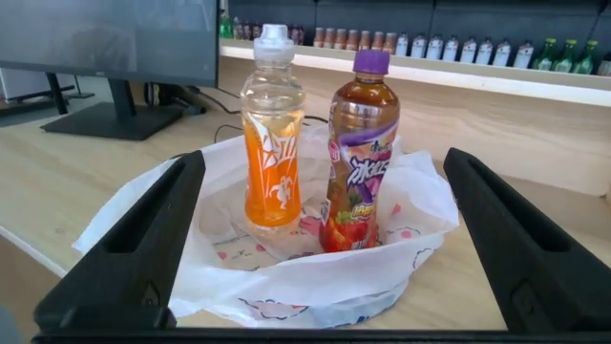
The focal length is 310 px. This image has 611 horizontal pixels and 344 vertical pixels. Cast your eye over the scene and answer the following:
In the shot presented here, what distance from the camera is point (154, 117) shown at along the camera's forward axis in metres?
0.678

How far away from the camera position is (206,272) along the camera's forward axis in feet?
0.846

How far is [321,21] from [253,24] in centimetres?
45.1

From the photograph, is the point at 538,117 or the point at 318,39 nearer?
the point at 538,117

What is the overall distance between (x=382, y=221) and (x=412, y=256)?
0.267ft

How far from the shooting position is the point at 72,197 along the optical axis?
0.440 m

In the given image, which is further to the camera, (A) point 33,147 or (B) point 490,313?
(A) point 33,147

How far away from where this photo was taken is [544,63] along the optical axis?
5.022 feet

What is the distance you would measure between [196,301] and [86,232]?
0.373 feet

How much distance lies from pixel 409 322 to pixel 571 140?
414 millimetres

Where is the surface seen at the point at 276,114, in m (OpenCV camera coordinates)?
(-0.028, -0.057, 0.301)

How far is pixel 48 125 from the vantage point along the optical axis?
63.3 cm

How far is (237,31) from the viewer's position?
6.745 ft

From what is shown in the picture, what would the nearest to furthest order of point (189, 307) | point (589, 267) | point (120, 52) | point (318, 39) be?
point (589, 267)
point (189, 307)
point (120, 52)
point (318, 39)

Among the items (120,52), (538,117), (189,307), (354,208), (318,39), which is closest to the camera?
(189,307)

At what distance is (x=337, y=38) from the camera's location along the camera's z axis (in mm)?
1913

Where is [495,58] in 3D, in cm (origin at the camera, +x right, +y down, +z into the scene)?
(103.2, -62.5, 168.1)

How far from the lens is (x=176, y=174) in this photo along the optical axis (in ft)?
0.340

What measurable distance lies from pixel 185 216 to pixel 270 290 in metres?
0.166

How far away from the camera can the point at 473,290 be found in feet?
1.022

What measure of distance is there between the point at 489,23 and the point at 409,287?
1905mm

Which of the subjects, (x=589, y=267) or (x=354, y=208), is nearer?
(x=589, y=267)

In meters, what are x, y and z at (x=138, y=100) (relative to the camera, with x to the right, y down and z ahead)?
(-0.411, -0.180, 0.766)
